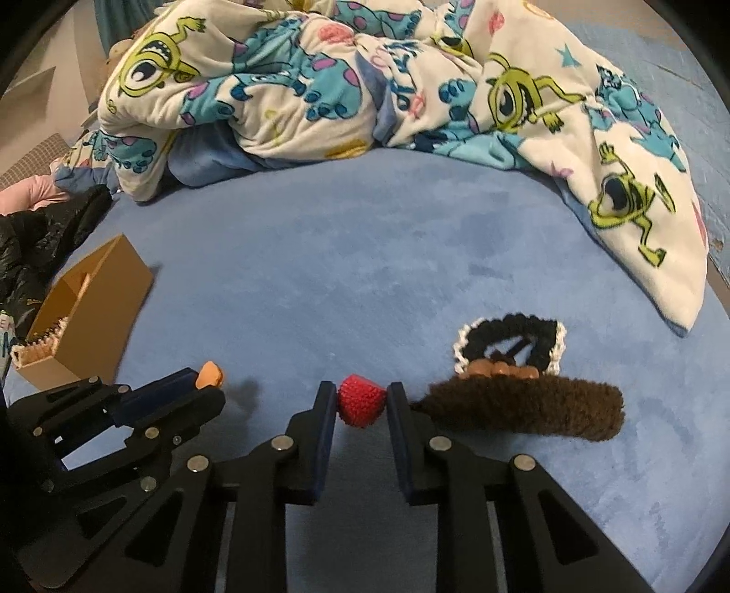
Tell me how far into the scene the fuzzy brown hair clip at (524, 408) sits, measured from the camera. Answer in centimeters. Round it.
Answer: 11cm
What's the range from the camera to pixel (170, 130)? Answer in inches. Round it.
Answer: 15in
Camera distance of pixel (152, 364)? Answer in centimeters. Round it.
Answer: 20cm
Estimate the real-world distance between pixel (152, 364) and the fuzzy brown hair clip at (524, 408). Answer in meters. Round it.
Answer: 0.29m
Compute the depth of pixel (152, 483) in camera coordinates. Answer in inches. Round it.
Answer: 3in
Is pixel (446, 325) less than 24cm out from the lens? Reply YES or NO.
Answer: YES
